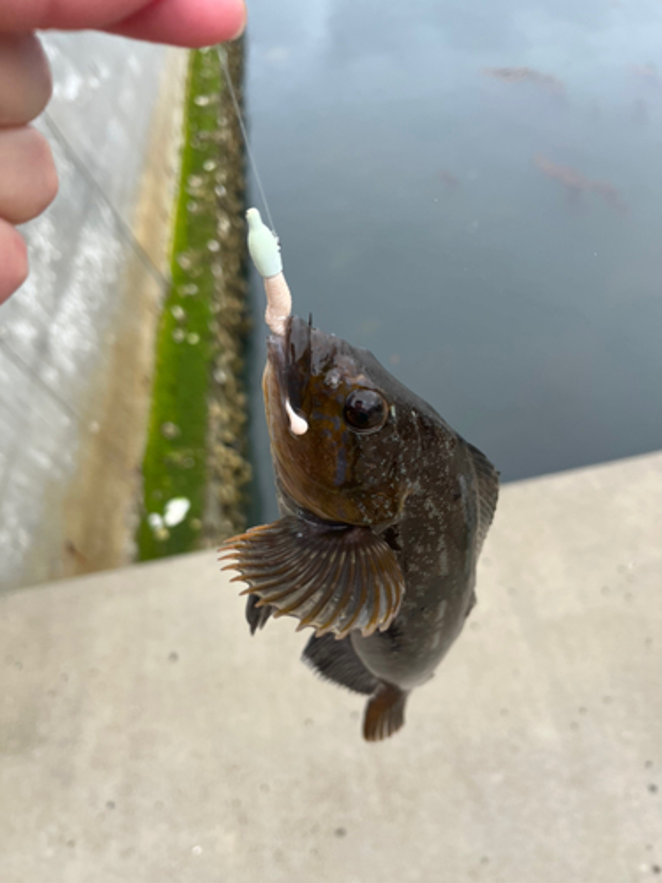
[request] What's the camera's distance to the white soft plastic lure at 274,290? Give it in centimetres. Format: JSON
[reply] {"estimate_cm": 14.4}
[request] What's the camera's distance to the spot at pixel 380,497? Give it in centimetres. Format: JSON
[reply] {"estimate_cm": 18.4}
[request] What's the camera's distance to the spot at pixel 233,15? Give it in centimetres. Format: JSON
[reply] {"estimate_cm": 15.6}
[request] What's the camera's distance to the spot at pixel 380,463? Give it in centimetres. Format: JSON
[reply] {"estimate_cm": 18.0}
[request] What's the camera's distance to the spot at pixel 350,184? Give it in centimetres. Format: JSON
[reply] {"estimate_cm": 21.4}
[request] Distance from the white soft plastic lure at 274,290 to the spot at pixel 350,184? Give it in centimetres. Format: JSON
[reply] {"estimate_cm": 8.3}
